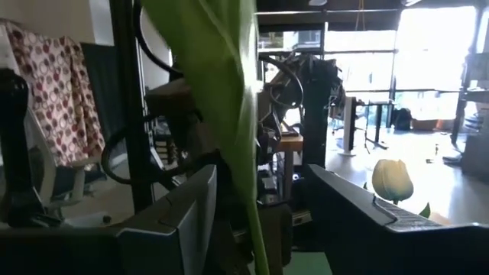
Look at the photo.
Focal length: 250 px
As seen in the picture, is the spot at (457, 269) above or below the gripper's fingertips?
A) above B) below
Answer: B
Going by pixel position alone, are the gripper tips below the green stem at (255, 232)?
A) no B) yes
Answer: A
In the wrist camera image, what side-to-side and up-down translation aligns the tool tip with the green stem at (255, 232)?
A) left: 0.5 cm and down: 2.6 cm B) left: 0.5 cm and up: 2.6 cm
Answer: A
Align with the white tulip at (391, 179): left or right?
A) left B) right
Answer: B
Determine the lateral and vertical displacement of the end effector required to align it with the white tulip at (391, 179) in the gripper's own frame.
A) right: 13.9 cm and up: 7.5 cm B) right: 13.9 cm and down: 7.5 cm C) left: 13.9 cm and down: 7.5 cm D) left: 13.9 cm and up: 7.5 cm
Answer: B
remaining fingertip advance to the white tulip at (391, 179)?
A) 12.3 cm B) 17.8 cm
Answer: A
